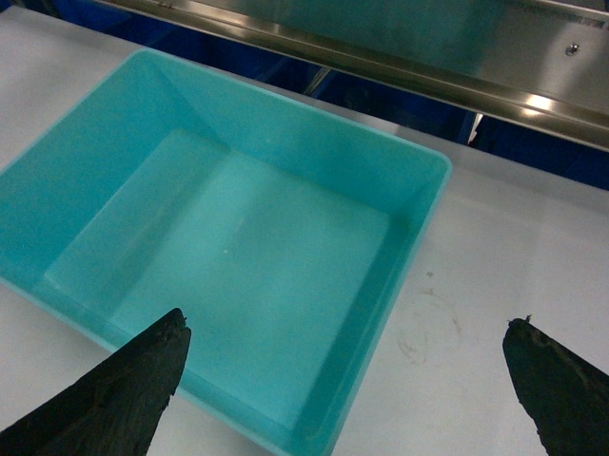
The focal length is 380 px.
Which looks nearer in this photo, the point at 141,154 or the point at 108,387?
the point at 108,387

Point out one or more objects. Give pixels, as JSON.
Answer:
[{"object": "faint ring-shaped scuff", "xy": [429, 328]}]

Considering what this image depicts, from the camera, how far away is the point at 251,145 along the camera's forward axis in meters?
0.41

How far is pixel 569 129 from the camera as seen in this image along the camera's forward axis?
0.34 meters

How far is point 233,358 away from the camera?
0.32 m

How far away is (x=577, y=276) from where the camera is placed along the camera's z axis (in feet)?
1.18

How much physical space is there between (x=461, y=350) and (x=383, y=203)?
15.1 cm

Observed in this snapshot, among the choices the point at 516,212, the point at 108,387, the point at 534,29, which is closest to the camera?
the point at 108,387

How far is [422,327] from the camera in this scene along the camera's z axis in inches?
13.23

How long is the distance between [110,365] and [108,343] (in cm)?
18.1

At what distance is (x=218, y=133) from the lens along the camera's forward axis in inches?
16.46

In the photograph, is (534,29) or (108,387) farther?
(534,29)

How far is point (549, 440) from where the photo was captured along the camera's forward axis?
83 mm

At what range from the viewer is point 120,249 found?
14.59 inches

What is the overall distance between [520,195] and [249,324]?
309mm

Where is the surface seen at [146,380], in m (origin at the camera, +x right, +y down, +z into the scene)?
(-0.034, 0.030, 0.079)

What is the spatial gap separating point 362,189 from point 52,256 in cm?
30.3

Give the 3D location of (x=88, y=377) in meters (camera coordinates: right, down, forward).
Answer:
(-0.043, 0.027, 0.073)
